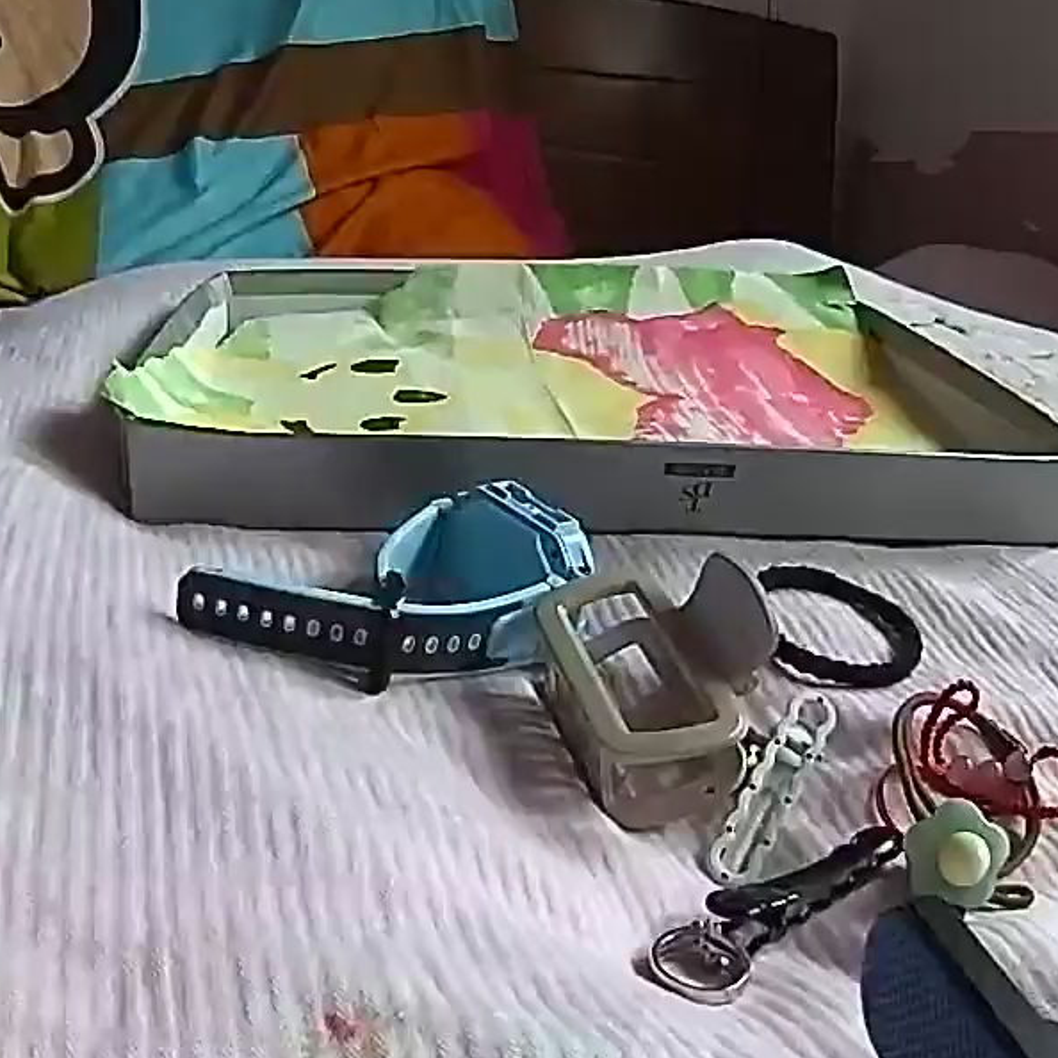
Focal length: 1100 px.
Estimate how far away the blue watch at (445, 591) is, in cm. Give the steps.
Actual size ≈ 9.3 cm
Edge pixels: (256, 646), (591, 550)
Apparent size = √((591 − 256)² + (646 − 550)²) = 348 px
Distance = focal length × actual size / apparent size = 1100 × 9.3 / 348 = 29.4 cm
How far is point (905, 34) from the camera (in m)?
1.594
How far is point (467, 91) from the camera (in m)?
1.523
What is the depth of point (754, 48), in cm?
170.2
